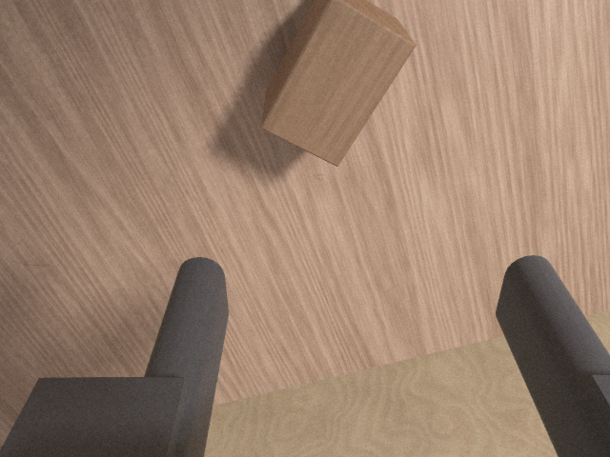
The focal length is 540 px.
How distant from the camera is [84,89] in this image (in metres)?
0.225

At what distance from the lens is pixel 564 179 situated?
0.251m

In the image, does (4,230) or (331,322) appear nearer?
(4,230)

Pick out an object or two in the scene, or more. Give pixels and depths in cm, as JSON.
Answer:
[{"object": "block", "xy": [335, 76], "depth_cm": 18.2}]

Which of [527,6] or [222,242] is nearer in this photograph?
[527,6]

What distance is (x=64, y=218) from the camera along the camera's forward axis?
259mm

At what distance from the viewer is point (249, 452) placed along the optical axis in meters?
0.700

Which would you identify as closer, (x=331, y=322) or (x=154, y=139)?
(x=154, y=139)

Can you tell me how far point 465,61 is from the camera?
0.725 feet

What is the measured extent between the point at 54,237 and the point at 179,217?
0.063 metres

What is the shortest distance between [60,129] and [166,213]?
59 mm

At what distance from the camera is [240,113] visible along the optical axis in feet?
0.760

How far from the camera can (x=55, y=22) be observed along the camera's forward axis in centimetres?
21.0

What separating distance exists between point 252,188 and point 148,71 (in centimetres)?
6.7

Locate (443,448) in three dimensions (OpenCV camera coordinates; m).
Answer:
(0.159, 0.252, 0.618)

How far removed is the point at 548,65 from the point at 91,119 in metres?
0.194

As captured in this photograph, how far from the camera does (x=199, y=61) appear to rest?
21.9 cm

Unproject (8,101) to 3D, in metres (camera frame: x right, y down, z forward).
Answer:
(-0.125, -0.054, 0.227)
